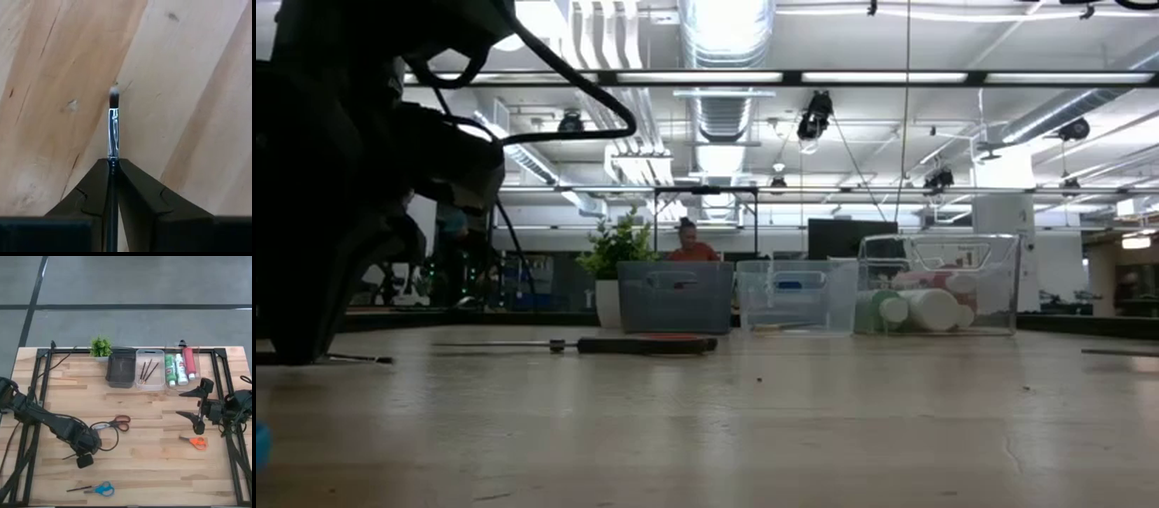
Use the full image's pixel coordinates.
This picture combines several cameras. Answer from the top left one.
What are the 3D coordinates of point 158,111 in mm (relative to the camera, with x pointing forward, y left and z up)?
(104, -14, 6)

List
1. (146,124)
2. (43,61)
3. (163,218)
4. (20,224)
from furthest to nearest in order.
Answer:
(146,124) > (43,61) > (163,218) > (20,224)

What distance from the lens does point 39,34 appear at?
80mm

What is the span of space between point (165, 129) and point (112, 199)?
0.040 m

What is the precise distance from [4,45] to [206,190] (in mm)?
119

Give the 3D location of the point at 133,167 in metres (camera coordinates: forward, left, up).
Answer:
(0.096, -0.003, -0.017)

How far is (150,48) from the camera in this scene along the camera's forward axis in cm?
9.4

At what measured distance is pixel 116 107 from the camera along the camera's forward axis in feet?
0.320

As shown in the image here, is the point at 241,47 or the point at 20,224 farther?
the point at 241,47

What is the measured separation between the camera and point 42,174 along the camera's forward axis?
3.81 inches

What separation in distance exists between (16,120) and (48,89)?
19mm

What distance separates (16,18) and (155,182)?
3.00 inches

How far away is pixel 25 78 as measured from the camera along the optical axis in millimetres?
83

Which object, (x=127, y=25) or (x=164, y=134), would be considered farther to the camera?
(x=164, y=134)

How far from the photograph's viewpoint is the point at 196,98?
10.8cm

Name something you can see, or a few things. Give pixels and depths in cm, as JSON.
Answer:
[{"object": "silver ferrule", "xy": [112, 155], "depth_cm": 10.4}, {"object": "thin dark brush", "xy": [112, 133], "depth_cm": 10.1}]

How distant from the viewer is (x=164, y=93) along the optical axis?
4.04 inches

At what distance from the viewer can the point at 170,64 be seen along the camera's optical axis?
0.326ft
